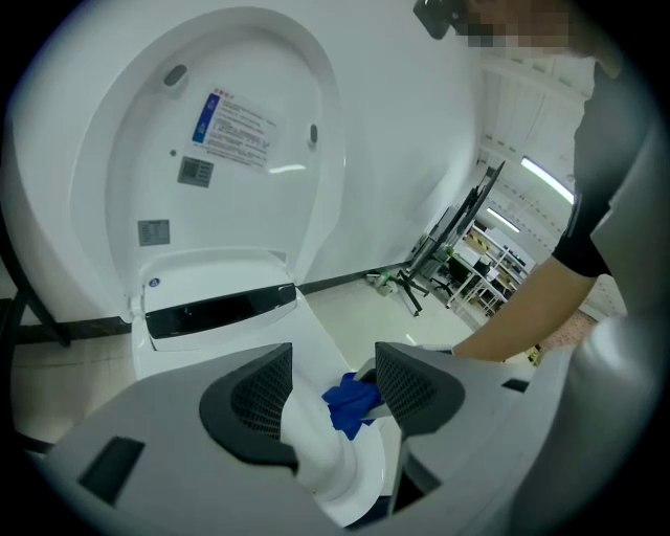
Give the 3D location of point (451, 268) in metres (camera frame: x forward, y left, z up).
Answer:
(2.325, -1.954, -0.012)

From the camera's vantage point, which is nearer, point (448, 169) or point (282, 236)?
point (282, 236)

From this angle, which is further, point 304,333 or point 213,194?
point 304,333

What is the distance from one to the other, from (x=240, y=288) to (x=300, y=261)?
17.9 cm

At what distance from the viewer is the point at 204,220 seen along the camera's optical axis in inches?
8.57

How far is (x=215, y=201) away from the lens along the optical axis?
0.712ft

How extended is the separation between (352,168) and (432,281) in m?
2.682

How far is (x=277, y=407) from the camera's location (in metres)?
0.070

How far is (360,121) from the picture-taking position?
1.764 feet

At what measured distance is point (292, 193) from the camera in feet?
1.043

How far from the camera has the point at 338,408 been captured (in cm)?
22.6

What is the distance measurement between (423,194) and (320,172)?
1492mm

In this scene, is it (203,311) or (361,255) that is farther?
(361,255)

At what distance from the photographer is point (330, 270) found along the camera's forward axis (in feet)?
3.953

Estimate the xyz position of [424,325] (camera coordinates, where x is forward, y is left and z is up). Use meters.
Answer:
(1.663, -1.042, -0.677)

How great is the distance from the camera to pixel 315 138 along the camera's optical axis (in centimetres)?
27.9

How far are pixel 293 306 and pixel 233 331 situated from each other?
15.0cm

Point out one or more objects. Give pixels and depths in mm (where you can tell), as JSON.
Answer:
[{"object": "cloth", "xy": [351, 403], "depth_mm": 226}, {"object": "seat", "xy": [305, 445]}]
